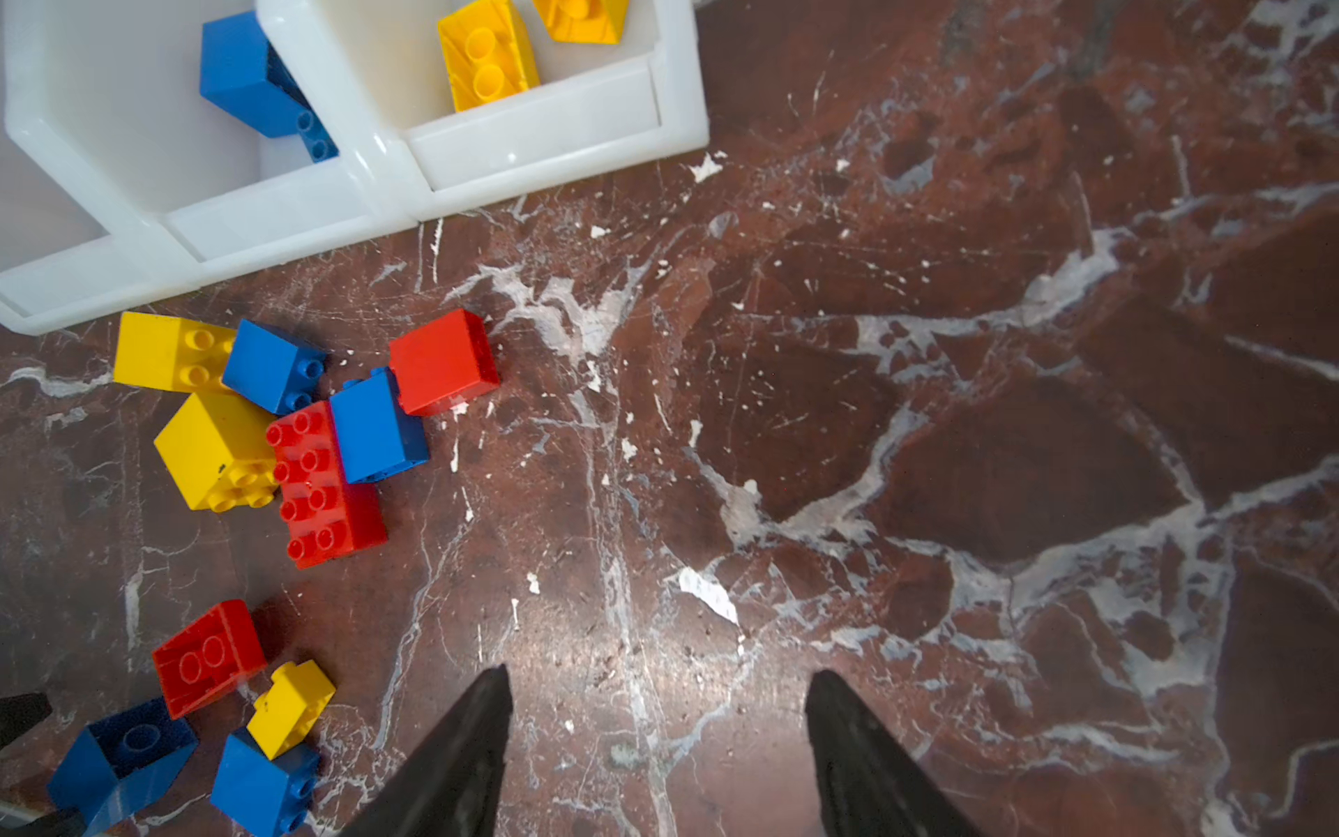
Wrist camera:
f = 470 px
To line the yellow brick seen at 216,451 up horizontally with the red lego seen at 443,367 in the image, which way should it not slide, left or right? left
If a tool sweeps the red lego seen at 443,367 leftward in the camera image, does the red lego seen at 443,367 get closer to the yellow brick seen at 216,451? yes
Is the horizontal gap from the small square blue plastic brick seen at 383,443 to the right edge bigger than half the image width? yes
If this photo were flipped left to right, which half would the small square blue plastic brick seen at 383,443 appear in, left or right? right
